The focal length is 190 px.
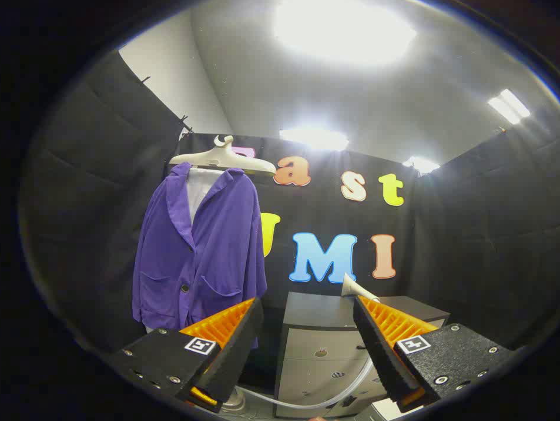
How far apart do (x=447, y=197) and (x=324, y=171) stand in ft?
2.694

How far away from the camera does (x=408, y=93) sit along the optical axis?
1508mm

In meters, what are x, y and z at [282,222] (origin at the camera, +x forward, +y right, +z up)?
(1.050, 0.015, -0.073)

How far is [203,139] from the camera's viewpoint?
1.254 meters

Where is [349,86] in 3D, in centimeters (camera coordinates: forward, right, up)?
(174.0, 75.6, 173.5)

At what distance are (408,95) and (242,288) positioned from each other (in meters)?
2.682

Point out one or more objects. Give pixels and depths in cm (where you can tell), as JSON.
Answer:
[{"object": "garment steamer", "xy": [354, 288]}, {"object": "pale hanger", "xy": [223, 156]}, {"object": "purple jacket", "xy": [199, 251], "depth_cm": 44.2}, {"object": "dark-topped cabinet", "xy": [314, 319], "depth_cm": 42.9}, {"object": "clear hose", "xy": [313, 407]}]

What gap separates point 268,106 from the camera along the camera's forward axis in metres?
2.411

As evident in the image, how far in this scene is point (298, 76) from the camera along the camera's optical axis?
1.758 meters

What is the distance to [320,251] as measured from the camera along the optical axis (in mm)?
981

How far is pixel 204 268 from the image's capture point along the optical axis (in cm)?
43.2

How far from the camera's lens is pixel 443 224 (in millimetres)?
835

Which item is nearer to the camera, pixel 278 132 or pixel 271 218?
pixel 271 218

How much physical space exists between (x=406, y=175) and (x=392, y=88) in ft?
4.867

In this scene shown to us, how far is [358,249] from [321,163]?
0.655 m

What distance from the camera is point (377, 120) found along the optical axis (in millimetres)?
2186

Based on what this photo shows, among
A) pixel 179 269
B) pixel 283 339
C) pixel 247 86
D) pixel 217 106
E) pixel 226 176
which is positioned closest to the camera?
pixel 283 339
